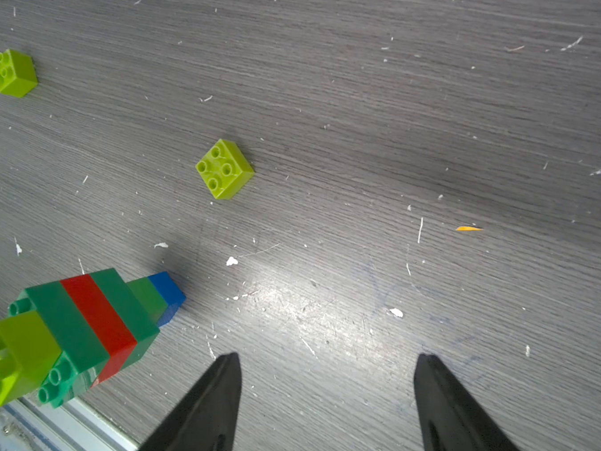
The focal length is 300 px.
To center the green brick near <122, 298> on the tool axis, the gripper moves 15.7 centimetres left and 7.1 centimetres down.
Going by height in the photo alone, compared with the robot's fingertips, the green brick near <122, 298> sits higher.
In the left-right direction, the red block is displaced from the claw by 16.1 centimetres left.
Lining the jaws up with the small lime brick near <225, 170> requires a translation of 8.6 centimetres left and 0.2 centimetres up.
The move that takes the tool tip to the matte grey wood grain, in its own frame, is 1.1 centimetres left, 8.1 centimetres up and 18.9 centimetres forward.
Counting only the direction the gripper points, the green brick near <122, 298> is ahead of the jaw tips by 10.2 centimetres.
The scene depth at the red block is 20.2 centimetres.
